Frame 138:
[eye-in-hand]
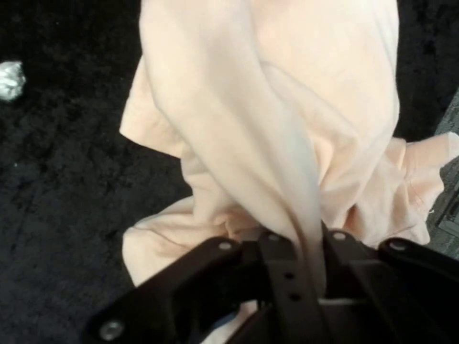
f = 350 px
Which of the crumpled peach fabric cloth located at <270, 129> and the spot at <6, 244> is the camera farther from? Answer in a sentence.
It would be the spot at <6, 244>.
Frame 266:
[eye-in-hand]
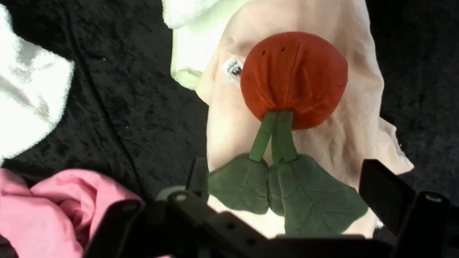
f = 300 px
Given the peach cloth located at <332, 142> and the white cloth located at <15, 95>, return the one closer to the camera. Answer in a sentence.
That would be the peach cloth.
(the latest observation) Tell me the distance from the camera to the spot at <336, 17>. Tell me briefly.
About 23.3 centimetres from the camera.
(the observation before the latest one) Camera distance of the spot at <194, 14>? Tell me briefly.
Depth: 13.0 centimetres.
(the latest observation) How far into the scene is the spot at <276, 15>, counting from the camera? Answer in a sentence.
It's roughly 23.7 centimetres from the lens.
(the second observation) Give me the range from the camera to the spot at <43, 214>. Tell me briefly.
Close to 34.0 centimetres.
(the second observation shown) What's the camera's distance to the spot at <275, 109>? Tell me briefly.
19.6 centimetres or so.
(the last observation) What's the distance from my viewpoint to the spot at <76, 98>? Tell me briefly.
Close to 32.9 centimetres.
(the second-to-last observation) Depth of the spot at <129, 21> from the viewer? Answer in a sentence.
The depth is 20.5 centimetres.
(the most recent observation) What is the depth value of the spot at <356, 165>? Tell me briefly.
Close to 22.8 centimetres.
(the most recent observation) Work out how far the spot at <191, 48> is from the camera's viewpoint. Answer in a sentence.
It's about 28.2 centimetres away.
